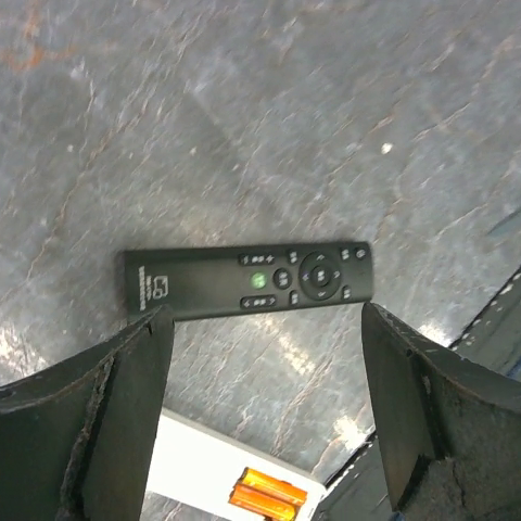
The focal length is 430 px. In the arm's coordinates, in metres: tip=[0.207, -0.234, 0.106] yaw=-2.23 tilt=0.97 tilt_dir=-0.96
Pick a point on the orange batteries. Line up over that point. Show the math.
Orange batteries: pixel (266, 494)
Going straight down, the gripper lands at: (204, 303)
Offset right in the picture ≈ 0.034 m
Offset up in the picture ≈ -0.108 m
Picture right, in the arm's axes = (cos(yaw), sin(yaw)) = (cos(-2.23), sin(-2.23)) = (-0.612, -0.790)
Picture up, in the arm's axes = (-sin(yaw), cos(yaw)) = (0.790, -0.612)
Move = offset right · picture right + offset up · picture up = 0.034 · (-0.612, -0.790) + (-0.108) · (0.790, -0.612) = (-0.106, 0.039) m
New position = tip + move = (0.207, -0.234) + (-0.106, 0.039) = (0.101, -0.195) m
Length of the move = √((-0.106)² + 0.039²) = 0.113 m
Lined up to begin with (within 0.02 m)? 0.113 ≥ 0.02, so no
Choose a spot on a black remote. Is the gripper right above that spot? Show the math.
Black remote: pixel (249, 280)
Going straight down, the gripper lands at: (204, 303)
Offset right in the picture ≈ 0.024 m
Offset up in the picture ≈ 0.013 m
Picture right, in the arm's axes = (cos(yaw), sin(yaw)) = (cos(-2.23), sin(-2.23)) = (-0.612, -0.790)
Picture up, in the arm's axes = (-sin(yaw), cos(yaw)) = (0.790, -0.612)
Move = offset right · picture right + offset up · picture up = 0.024 · (-0.612, -0.790) + 0.013 · (0.790, -0.612) = (-0.004, -0.027) m
New position = tip + move = (0.207, -0.234) + (-0.004, -0.027) = (0.203, -0.261) m
Length of the move = √((-0.004)² + (-0.027)²) = 0.027 m
Lined up (within 0.02 m)? 0.027 ≥ 0.02, so no
